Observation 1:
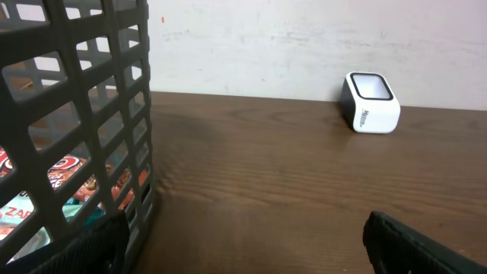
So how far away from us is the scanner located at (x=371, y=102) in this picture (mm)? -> Estimated at 450 millimetres.
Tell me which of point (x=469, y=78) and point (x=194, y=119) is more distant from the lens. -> Point (x=469, y=78) is deeper.
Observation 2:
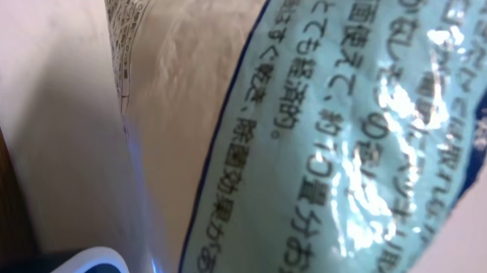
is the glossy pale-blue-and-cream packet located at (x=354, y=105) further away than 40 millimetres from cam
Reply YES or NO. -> YES
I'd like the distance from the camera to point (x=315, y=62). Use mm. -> Around 66 millimetres.
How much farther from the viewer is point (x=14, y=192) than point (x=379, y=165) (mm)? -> The gap is 123 millimetres.
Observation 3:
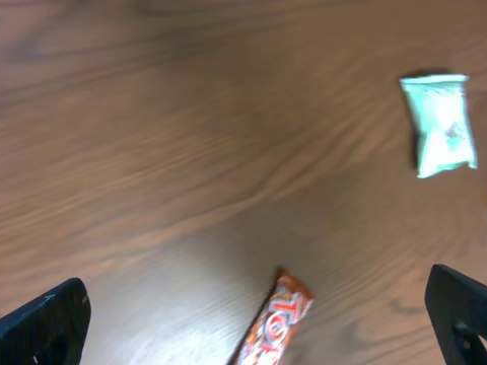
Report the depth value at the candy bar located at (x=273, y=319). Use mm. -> It's about 371 millimetres away.
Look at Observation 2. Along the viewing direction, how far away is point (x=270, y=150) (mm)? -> About 67 millimetres.
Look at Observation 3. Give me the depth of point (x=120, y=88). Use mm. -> Approximately 358 millimetres.
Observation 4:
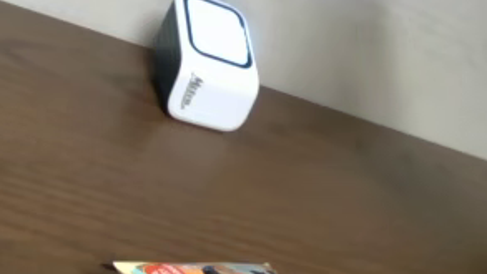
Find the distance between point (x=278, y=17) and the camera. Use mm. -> It's about 655 millimetres away.
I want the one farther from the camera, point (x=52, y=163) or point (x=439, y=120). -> point (x=439, y=120)
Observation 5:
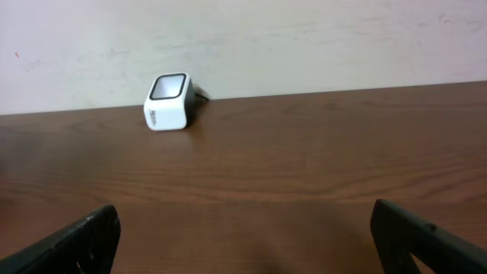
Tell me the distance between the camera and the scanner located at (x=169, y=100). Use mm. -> Somewhere near 484 millimetres.
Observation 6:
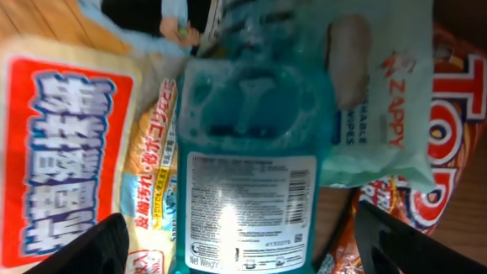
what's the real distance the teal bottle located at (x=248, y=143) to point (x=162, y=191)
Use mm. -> It's about 53 millimetres.
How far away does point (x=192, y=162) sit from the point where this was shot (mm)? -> Looks like 111 millimetres.
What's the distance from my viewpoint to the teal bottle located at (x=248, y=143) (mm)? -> 108 millimetres.
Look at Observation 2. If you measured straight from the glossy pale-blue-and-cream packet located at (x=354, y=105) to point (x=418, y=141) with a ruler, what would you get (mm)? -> About 16 millimetres.
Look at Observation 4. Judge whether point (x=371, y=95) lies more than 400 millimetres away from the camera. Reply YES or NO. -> YES
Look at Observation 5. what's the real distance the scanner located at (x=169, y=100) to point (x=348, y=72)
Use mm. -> Just about 391 millimetres.
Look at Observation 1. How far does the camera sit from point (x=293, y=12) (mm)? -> Its depth is about 493 millimetres.
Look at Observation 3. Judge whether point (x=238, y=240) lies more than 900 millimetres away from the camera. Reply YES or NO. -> NO
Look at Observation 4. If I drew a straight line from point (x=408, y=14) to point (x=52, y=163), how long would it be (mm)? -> Somewhere around 499 millimetres.
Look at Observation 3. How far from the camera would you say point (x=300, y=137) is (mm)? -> Its depth is about 396 millimetres.
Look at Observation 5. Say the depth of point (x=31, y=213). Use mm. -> Approximately 354 millimetres.
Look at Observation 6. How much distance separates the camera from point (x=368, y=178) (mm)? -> 136 millimetres or so.
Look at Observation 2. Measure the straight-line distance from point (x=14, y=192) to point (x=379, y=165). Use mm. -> About 222 millimetres, straight-line.
